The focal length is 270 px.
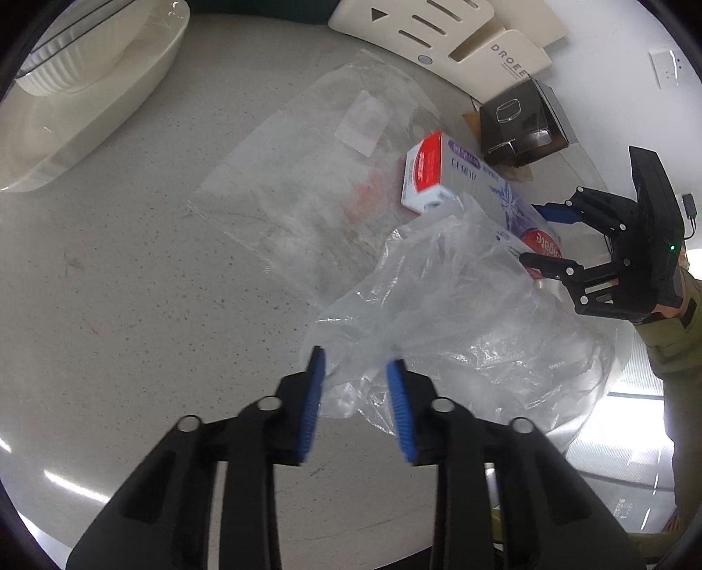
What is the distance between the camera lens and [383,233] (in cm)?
17.2

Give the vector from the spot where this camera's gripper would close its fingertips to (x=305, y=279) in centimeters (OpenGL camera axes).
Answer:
(-2.8, 4.1, -1.7)

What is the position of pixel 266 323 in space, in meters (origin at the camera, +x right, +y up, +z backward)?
(-0.048, -0.018, -0.137)

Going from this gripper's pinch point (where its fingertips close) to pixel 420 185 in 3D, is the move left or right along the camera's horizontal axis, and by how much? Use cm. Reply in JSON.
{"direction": "right", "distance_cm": 4.0}

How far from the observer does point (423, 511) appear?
0.17 m

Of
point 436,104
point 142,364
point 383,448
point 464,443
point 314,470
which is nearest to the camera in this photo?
point 464,443

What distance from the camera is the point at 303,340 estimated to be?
145 millimetres

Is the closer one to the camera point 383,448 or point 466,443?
point 466,443

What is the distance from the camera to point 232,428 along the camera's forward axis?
0.07 m

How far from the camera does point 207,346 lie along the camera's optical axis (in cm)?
12.2

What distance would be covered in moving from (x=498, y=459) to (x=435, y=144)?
0.543ft

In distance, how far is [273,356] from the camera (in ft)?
0.45

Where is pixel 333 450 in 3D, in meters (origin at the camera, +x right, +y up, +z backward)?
(-0.014, -0.100, -0.147)

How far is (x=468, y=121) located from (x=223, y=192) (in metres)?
0.25

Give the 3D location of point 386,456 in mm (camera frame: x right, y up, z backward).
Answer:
(21, -116, -162)

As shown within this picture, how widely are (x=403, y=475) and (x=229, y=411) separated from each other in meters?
0.14

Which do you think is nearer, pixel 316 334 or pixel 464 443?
pixel 464 443

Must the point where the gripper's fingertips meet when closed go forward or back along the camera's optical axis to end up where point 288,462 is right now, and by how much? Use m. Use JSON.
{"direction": "back", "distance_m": 0.066}

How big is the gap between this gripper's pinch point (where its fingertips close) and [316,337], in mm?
27

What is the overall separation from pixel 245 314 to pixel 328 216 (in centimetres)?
7.4

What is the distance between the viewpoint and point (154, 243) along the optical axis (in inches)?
4.42

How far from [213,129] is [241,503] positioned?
0.18 metres

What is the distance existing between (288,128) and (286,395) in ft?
0.51

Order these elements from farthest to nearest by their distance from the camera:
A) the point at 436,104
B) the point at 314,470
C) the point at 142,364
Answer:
the point at 436,104 > the point at 314,470 > the point at 142,364

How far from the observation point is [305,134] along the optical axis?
0.500 ft

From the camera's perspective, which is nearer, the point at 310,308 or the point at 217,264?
the point at 217,264

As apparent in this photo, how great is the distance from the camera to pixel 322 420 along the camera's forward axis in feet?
0.48
